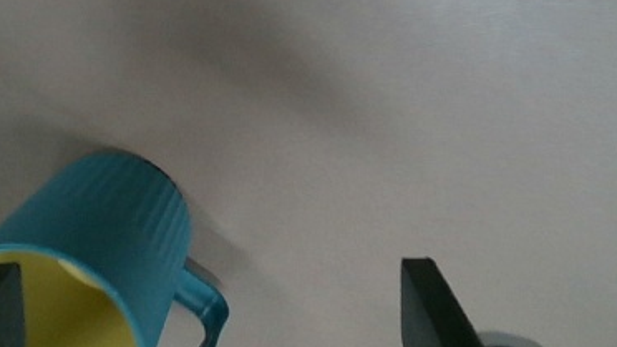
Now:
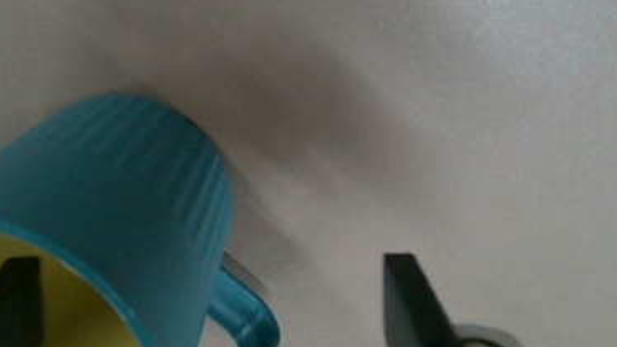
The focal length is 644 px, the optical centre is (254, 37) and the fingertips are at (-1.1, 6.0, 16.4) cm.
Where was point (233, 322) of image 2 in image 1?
[196, 306]
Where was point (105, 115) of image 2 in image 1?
[99, 171]
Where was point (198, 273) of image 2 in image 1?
[162, 272]
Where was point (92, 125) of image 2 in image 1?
[90, 179]
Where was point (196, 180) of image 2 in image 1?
[160, 209]
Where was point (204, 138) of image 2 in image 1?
[167, 179]
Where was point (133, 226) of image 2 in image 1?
[119, 244]
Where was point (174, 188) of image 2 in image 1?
[147, 217]
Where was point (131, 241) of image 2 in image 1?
[118, 253]
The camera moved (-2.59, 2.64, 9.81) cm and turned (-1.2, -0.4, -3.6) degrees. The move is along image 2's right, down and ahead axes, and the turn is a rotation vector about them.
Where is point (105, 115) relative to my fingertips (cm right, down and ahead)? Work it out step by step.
Match in image 1: (99, 171)
Lens distortion: small
With the camera's turn undone = (99, 171) rotated by (1.2, 0.4, 3.6) degrees = (97, 147)
Shift in y = 147 - 115 = 32 px
Pixels from centre = 147 - 37 = 110 px
Depth = (focal length * move down - pixels from centre * move ahead) / shift = (644 * 2.64 - 110 * 9.81) / 32 = (1700.16 - 1079.1) / 32 = 621.06 / 32 = 19.4 cm
Right of the camera = (x - centre x) * depth / focal length = (105 - 254) * 19.4 / 644 = -4.5 cm
Down from the camera = (y - centre y) * depth / focal length = (115 - 37) * 19.4 / 644 = 2.3 cm
From the fingertips = (right, down, depth) - fingertips = (-4.5, 2.3, 19.4) - (-1.1, 6.0, 16.4) = (-3.4, -3.7, 3.0) cm
Would the fingertips close on that exact spot? no
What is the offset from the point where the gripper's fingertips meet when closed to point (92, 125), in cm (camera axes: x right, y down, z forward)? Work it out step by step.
Match in image 1: (90, 179)
Lens distortion: small
With the camera's turn undone = (90, 179) rotated by (1.2, 0.4, 3.6) degrees = (87, 154)
Shift in y = 154 - 125 = 29 px
Pixels from centre = 154 - 37 = 117 px
Depth = (focal length * move down - pixels from centre * move ahead) / shift = (644 * 2.64 - 117 * 9.81) / 29 = (1700.16 - 1147.77) / 29 = 552.39 / 29 = 19.0 cm
Right of the camera = (x - centre x) * depth / focal length = (92 - 254) * 19.0 / 644 = -4.8 cm
Down from the camera = (y - centre y) * depth / focal length = (125 - 37) * 19.0 / 644 = 2.6 cm
From the fingertips = (right, down, depth) - fingertips = (-4.8, 2.6, 19.0) - (-1.1, 6.0, 16.4) = (-3.7, -3.4, 2.6) cm
Would the fingertips close on that exact spot? no
